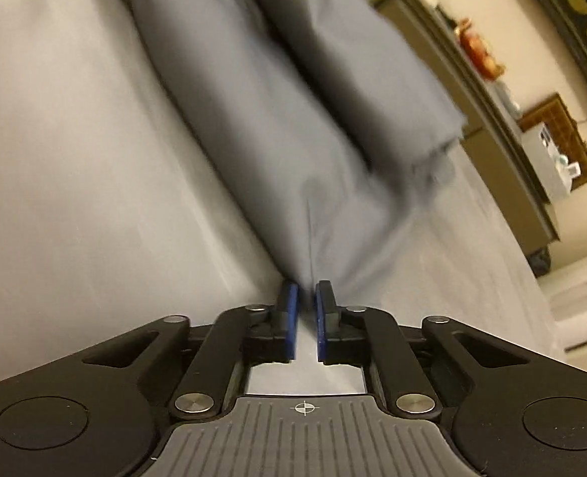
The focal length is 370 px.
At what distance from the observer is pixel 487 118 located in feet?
3.962

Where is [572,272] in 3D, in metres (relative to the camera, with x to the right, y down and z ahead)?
(1.355, 0.188, 1.457)

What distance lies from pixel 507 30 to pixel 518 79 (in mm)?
227

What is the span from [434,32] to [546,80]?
2.104 ft

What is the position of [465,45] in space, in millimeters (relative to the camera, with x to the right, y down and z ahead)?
(659, -734, 1191)

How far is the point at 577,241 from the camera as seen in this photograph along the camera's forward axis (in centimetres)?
157.9

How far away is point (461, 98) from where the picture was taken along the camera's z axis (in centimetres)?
120.2

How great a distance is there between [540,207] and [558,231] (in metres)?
0.186

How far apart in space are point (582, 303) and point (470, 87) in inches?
44.56

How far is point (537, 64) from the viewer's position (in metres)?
1.268

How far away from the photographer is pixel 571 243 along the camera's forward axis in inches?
63.00

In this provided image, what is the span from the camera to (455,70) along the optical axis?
3.839 ft

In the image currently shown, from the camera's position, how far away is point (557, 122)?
52.26 inches

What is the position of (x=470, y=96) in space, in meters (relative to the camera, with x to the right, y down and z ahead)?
(0.645, -0.512, 1.186)

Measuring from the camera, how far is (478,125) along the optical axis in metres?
1.223

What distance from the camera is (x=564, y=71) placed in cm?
121.7

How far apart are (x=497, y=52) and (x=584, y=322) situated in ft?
4.354
